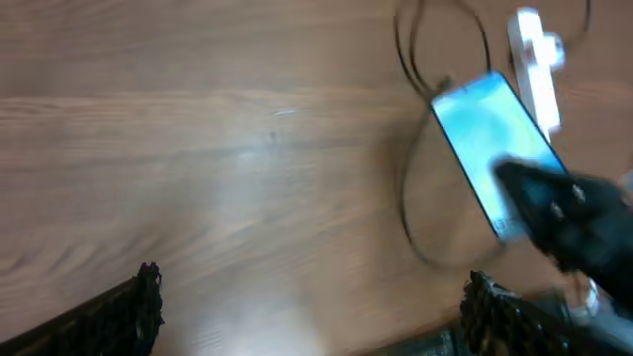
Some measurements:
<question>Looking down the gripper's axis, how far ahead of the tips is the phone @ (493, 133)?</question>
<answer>Still 229 mm.</answer>
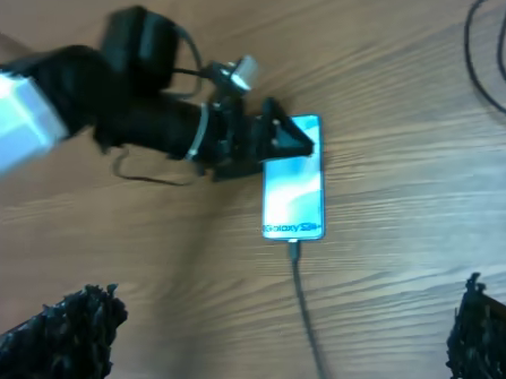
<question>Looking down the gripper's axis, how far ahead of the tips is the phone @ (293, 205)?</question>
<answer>Still 325 mm.</answer>
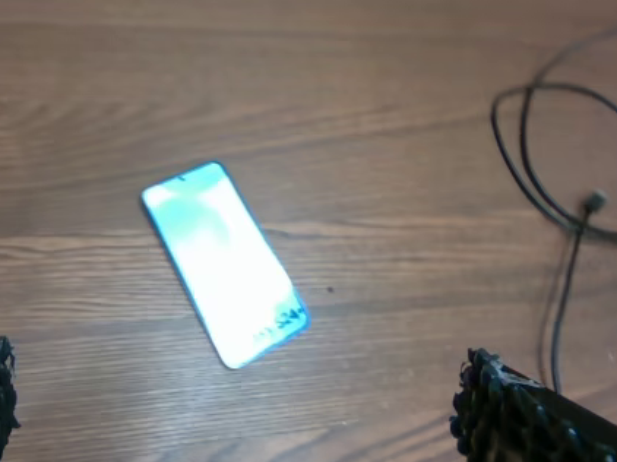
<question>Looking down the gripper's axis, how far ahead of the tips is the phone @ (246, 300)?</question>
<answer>Still 228 mm.</answer>
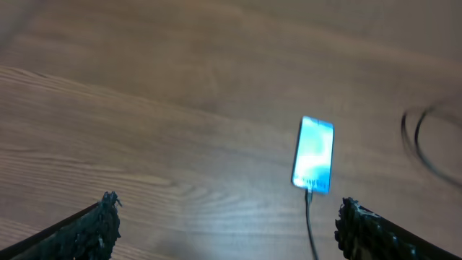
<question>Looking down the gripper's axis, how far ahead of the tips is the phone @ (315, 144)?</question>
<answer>Still 370 mm.</answer>
